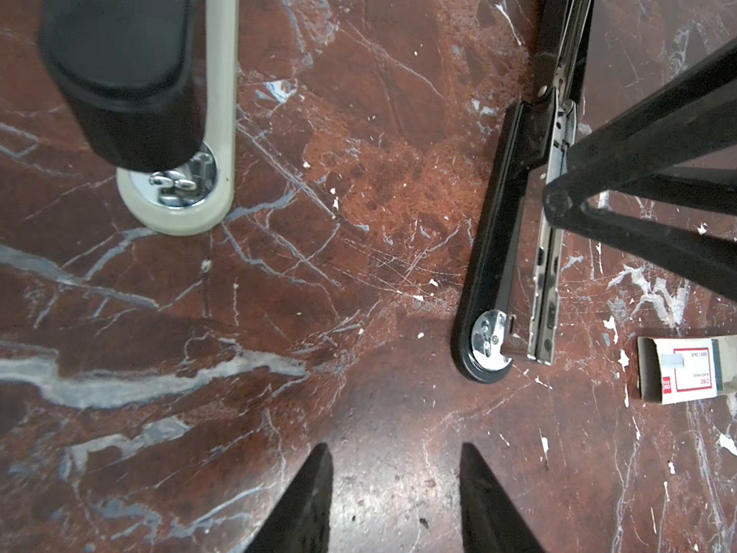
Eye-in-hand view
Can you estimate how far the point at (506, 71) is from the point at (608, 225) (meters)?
about 0.134 meters
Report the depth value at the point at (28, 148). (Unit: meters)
about 0.123 meters
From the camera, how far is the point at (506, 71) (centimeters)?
about 19.6 centimeters
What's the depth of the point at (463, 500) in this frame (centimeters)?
about 8.5 centimeters
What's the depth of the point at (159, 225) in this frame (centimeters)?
about 12.7 centimeters
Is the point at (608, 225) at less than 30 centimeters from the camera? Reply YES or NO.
YES
